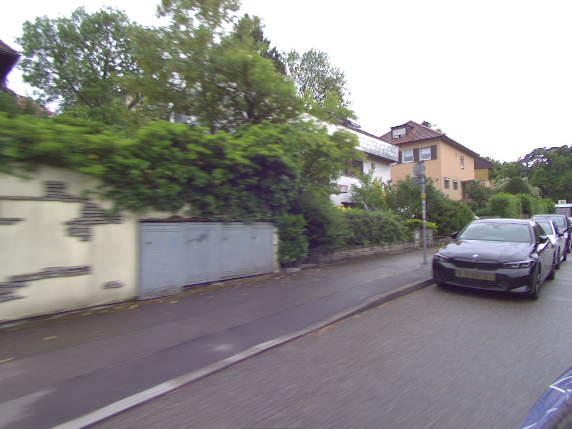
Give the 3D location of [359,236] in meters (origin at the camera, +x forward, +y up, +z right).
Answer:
(11.46, -0.67, 2.36)

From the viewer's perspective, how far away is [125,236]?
19.2 ft

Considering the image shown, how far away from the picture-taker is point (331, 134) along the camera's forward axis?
10639 mm

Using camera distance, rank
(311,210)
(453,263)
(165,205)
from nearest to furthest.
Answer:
1. (165,205)
2. (453,263)
3. (311,210)

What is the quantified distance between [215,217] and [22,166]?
334 cm

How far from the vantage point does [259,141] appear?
293 inches

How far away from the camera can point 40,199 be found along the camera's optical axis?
4943 mm

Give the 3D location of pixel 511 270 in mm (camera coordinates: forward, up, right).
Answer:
(6413, -961, 3988)

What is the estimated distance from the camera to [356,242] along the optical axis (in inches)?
467

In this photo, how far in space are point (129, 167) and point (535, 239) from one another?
26.1 feet

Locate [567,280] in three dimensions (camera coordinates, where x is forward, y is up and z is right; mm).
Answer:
(8343, -1464, 6454)

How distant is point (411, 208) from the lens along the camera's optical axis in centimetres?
1933

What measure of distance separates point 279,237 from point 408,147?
31.5m

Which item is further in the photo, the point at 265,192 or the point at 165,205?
the point at 265,192

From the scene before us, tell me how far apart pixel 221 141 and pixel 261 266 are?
302 centimetres

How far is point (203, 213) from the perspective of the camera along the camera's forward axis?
23.0ft

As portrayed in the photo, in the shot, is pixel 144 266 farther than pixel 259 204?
No

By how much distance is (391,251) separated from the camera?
524 inches

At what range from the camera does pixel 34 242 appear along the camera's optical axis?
192 inches

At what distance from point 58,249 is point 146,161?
186cm

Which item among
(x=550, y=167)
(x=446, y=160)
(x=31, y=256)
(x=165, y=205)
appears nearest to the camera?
(x=31, y=256)

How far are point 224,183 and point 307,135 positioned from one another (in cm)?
338

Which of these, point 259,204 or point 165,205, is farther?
point 259,204
